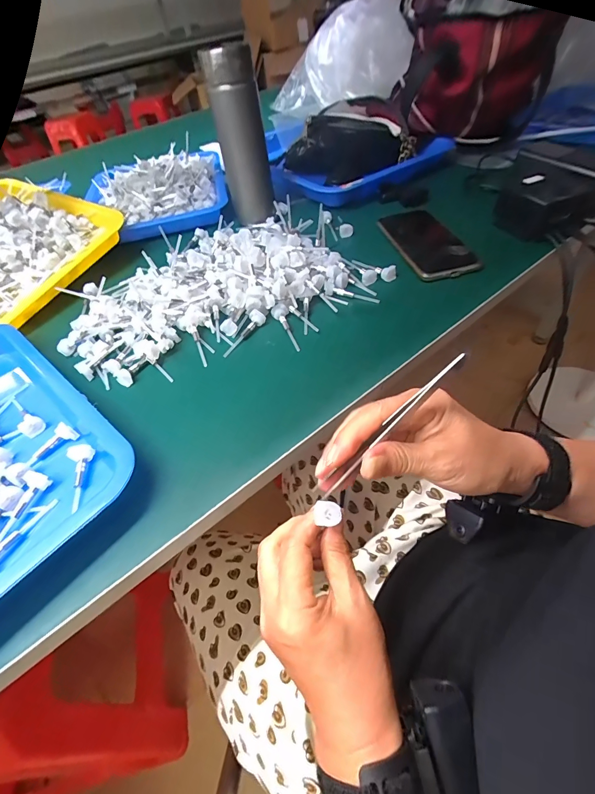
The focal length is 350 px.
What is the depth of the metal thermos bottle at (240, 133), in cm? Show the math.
Opposite edges: (221, 45), (262, 222)
True size ≈ 25.0 cm
Size in pixels = √((262 - 221)² + (222 - 45)²) = 182 px
Depth = focal length · true size / size in pixels = 350 · 25.0 / 182 = 48.1 cm
